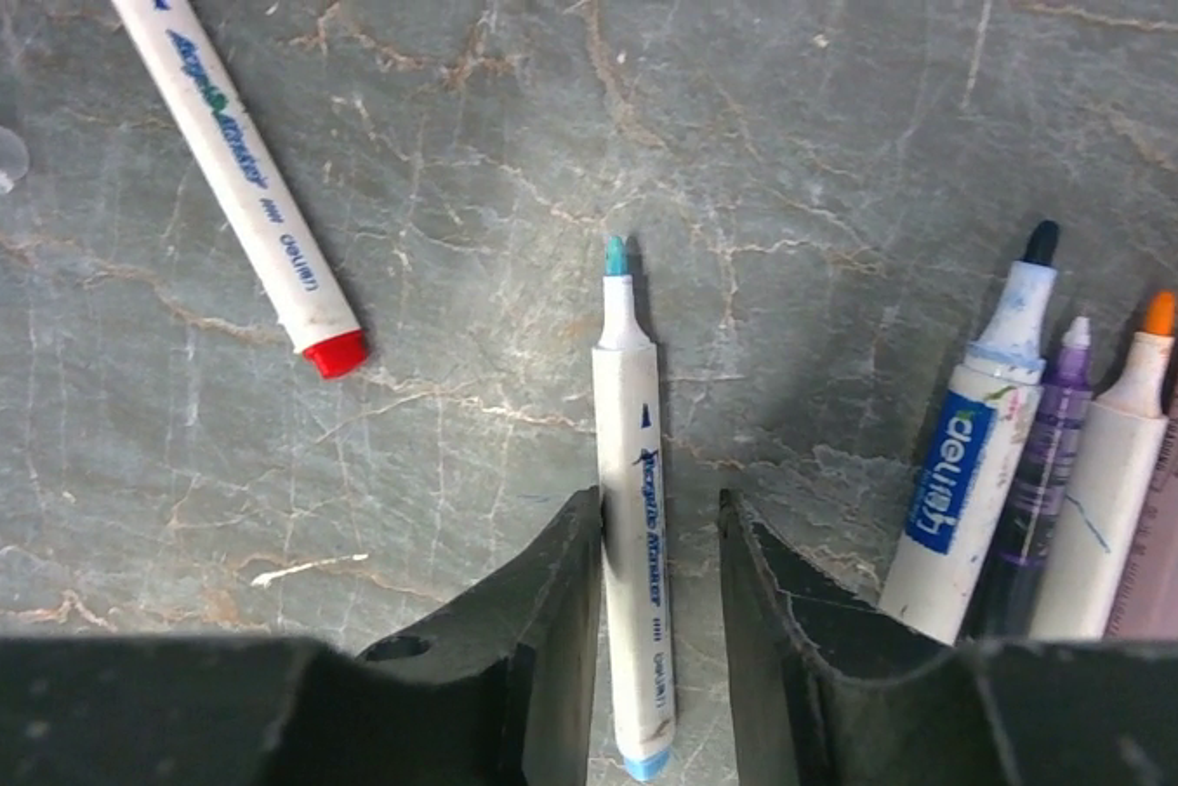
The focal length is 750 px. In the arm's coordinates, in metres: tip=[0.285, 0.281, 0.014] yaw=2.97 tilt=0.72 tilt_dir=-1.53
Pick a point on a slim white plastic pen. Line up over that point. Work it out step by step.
Slim white plastic pen: pixel (185, 68)
Spot straight below the gripper: (664, 501)
Error right in the picture ≈ -0.095 m
Error up in the picture ≈ 0.085 m
Picture right, in the arm's axes = (cos(yaw), sin(yaw)) = (cos(2.97), sin(2.97)) = (-0.985, 0.171)
Picture up, in the arm's axes = (-sin(yaw), cos(yaw)) = (-0.171, -0.985)
Move = error right · picture right + error up · picture up = -0.095 · (-0.985, 0.171) + 0.085 · (-0.171, -0.985) = (0.079, -0.100) m
Goal = tip + move = (0.285, 0.281) + (0.079, -0.100) = (0.364, 0.181) m
Length of the move = √(0.079² + (-0.100)²) = 0.127 m
Lined up before the move (within 0.02 m)? 0.127 ≥ 0.02, so no
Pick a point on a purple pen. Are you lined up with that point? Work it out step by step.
Purple pen: pixel (998, 616)
Spot straight below the gripper: (664, 501)
Error right in the picture ≈ 0.064 m
Error up in the picture ≈ -0.017 m
Picture right, in the arm's axes = (cos(yaw), sin(yaw)) = (cos(2.97), sin(2.97)) = (-0.985, 0.171)
Picture up, in the arm's axes = (-sin(yaw), cos(yaw)) = (-0.171, -0.985)
Move = error right · picture right + error up · picture up = 0.064 · (-0.985, 0.171) + (-0.017) · (-0.171, -0.985) = (-0.060, 0.028) m
Goal = tip + move = (0.285, 0.281) + (-0.060, 0.028) = (0.225, 0.309) m
Length of the move = √((-0.060)² + 0.028²) = 0.066 m
Lined up (within 0.02 m)? 0.066 ≥ 0.02, so no
